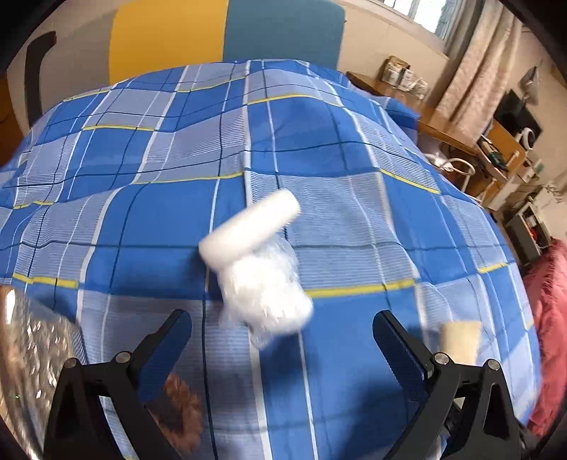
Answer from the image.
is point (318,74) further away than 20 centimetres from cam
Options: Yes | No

Yes

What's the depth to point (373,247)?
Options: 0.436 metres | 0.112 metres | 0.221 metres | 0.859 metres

0.221 metres

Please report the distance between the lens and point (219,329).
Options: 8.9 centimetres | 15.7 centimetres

15.7 centimetres

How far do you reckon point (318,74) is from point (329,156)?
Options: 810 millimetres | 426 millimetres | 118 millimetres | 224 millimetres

426 millimetres

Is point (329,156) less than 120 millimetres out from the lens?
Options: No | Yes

No

